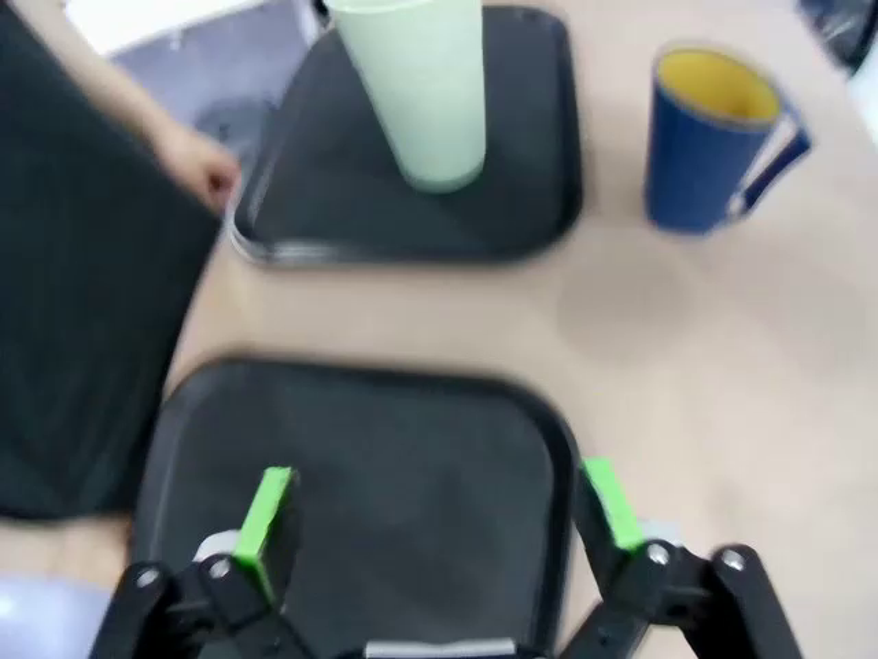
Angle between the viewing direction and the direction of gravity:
27 degrees
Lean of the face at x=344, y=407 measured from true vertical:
89 degrees
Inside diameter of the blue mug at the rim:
7.1 cm
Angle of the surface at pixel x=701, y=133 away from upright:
11 degrees
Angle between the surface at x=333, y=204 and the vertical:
90 degrees
